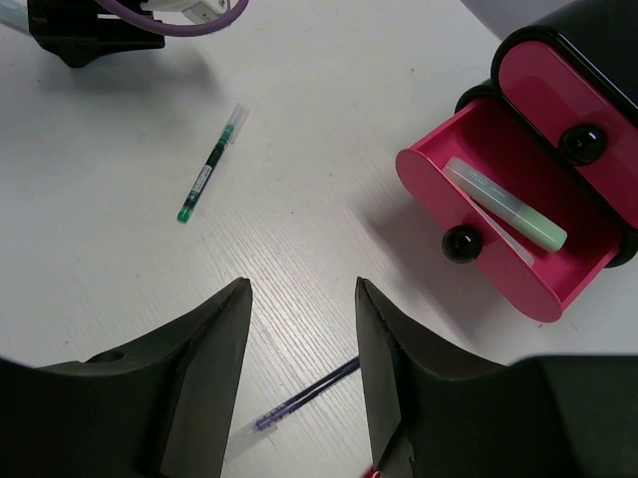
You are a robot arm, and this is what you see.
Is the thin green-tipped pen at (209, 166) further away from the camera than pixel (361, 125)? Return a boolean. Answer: False
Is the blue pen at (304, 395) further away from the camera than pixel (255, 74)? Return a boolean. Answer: False
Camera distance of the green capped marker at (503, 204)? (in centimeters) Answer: Looks like 33.1 centimeters.
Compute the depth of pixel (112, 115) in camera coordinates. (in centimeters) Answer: It's 37.8 centimeters away.
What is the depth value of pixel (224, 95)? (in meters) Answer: I'd say 0.416 meters.
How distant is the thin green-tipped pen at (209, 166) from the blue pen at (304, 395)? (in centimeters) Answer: Roughly 22.5 centimeters.
